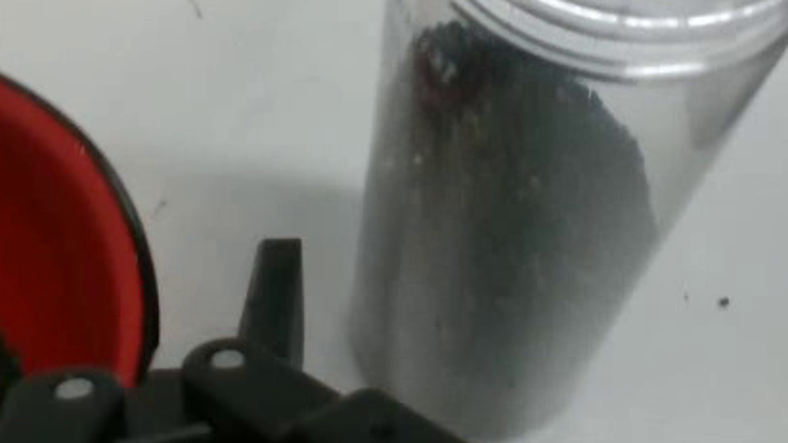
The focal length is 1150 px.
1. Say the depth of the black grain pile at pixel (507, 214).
19.9 centimetres
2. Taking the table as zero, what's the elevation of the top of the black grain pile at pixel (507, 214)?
15.3 centimetres
